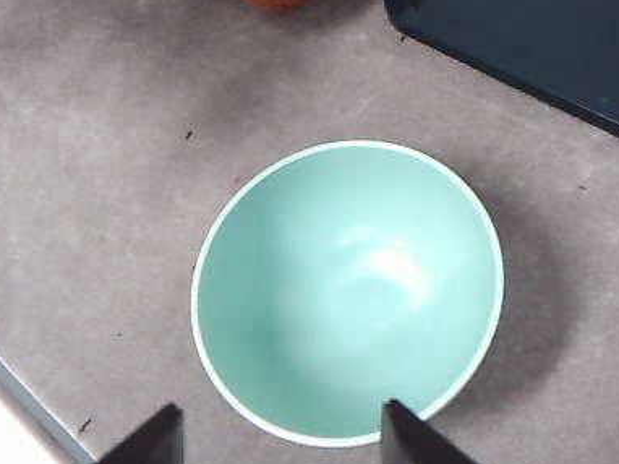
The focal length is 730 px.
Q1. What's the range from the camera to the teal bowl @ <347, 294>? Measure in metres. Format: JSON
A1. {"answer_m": 0.329}

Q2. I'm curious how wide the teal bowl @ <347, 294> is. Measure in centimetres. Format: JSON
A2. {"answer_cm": 12.1}

